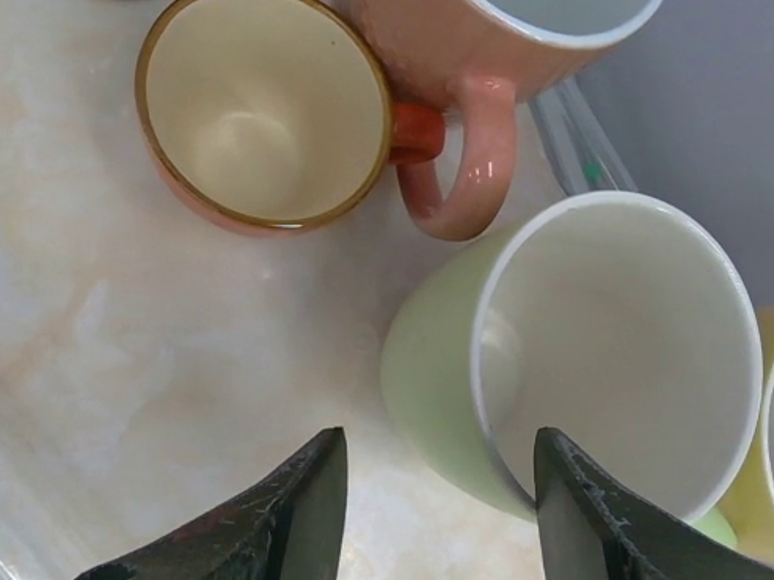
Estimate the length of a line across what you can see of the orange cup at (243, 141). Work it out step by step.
Physical span ≈ 6.5 cm
Edges: (184, 203), (352, 29)
Apparent span = sqrt((352 - 184)^2 + (203 - 29)^2) = 242 px
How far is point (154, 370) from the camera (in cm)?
21.1
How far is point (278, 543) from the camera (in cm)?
8.7
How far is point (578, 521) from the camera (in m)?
0.100
